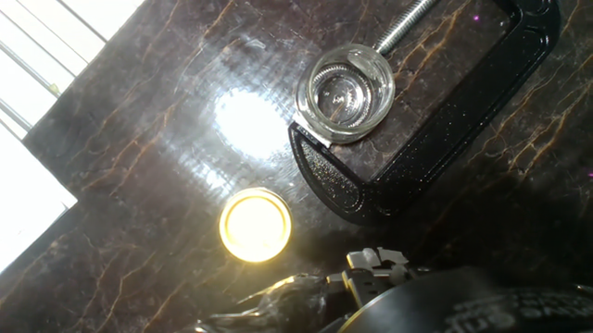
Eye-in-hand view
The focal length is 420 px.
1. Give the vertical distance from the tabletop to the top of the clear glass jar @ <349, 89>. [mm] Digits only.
112
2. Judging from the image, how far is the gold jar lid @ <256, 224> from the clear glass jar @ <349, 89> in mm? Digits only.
161
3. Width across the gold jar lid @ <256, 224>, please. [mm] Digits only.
70
